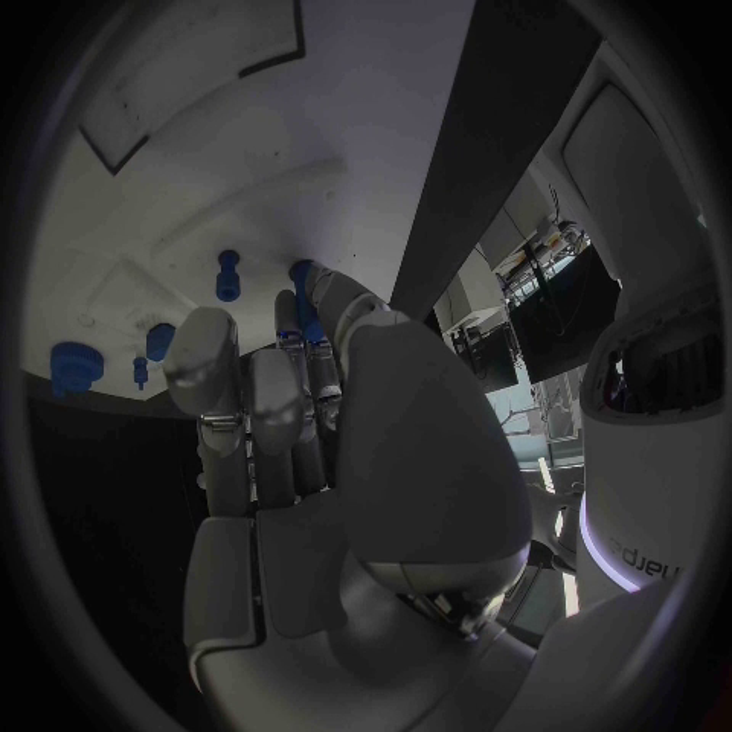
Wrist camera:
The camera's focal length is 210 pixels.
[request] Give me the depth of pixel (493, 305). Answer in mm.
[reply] roughly 1435 millimeters
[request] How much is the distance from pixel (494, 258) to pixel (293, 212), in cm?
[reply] roughly 112.9 centimeters
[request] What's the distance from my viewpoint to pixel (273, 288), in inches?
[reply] roughly 5.5 inches
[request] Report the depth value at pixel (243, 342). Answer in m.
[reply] roughly 0.194 meters
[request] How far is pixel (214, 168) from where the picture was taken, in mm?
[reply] roughly 58 millimeters
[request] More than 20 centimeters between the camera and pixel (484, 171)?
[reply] no
